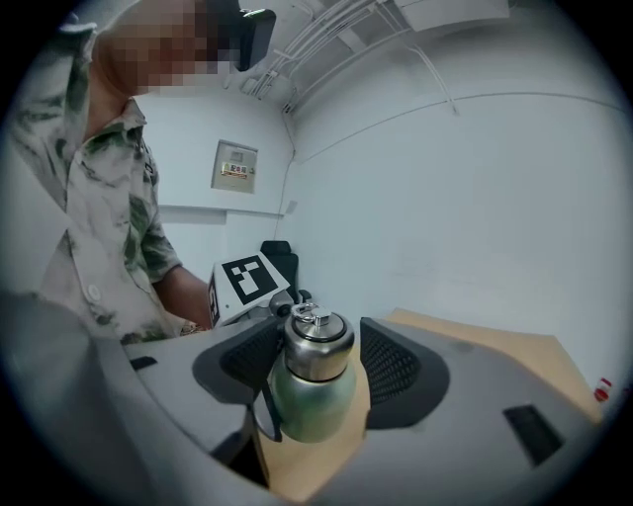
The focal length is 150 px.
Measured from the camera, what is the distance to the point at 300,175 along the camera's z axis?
77.07 inches

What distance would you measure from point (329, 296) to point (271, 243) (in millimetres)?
1013

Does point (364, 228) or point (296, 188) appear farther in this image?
point (296, 188)

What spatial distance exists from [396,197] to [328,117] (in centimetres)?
145.0

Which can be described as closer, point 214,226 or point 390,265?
point 390,265

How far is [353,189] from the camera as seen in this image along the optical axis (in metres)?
1.35

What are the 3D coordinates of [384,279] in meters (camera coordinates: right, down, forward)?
(0.531, 0.248, 1.121)

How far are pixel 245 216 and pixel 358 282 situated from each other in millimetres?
1545

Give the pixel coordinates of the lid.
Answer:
(317,346)

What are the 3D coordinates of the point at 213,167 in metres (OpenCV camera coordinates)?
(-1.231, -0.952, 1.425)

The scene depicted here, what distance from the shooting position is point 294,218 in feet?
6.67

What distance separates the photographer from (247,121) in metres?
1.58

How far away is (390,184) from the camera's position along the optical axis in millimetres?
1085

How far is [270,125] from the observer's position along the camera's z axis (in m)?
1.80

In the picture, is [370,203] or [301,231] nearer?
[370,203]

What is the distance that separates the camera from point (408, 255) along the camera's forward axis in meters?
0.98

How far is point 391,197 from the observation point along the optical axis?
3.552 feet

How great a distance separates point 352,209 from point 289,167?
1323mm
